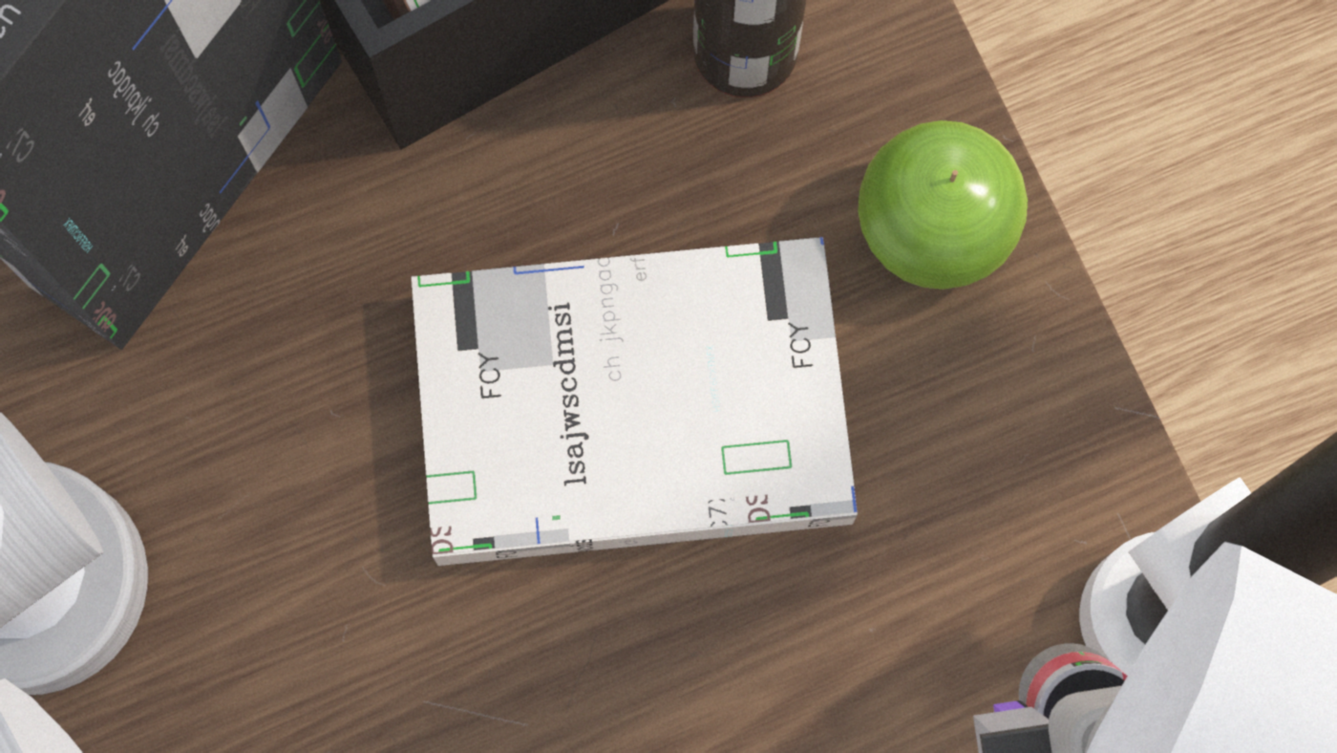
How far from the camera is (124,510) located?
3.396ft

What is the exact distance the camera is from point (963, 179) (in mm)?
1005

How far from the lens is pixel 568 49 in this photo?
108.9cm

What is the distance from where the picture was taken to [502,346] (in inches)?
40.72

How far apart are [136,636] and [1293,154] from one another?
1.398 metres

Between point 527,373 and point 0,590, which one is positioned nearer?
point 0,590

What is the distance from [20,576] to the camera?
2.928ft

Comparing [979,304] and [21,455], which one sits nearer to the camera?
[21,455]

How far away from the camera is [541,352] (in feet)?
3.391

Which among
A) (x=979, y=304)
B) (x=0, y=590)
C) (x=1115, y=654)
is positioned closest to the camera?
(x=0, y=590)

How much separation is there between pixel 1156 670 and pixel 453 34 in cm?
65.7

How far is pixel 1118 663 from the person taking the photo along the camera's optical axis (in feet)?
3.256

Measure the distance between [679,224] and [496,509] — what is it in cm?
17.4

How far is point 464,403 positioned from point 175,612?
16.9 centimetres

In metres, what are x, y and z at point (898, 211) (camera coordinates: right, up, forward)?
(0.107, 0.077, 1.011)

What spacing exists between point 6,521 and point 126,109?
0.177 metres

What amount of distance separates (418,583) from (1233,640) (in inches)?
27.86

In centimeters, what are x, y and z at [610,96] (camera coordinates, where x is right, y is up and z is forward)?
(-2.9, 14.1, 109.3)

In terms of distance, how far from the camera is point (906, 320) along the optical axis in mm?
1065

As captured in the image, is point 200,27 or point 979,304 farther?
point 979,304

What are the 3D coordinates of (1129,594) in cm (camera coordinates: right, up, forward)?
(21.0, -10.0, 99.2)

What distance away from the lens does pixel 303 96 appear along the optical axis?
1.077 metres

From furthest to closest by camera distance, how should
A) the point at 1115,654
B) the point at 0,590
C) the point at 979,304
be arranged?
the point at 979,304 > the point at 1115,654 > the point at 0,590
